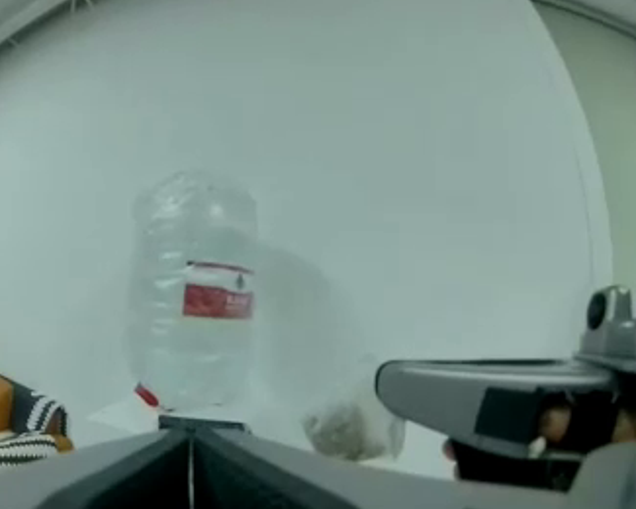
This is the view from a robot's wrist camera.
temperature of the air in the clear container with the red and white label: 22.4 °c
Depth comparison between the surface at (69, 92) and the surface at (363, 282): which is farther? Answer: The surface at (69, 92).
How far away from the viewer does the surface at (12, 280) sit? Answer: Approx. 77.4 cm.
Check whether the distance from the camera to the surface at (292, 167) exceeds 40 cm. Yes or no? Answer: Yes.
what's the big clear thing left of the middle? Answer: a clear plastic bottle
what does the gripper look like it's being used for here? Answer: possibly handling objects on a white surface
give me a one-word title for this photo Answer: gripper
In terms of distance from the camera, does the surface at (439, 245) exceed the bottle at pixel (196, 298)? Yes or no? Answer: Yes.
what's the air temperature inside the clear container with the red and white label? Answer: the air inside it is at 22.4 °c.
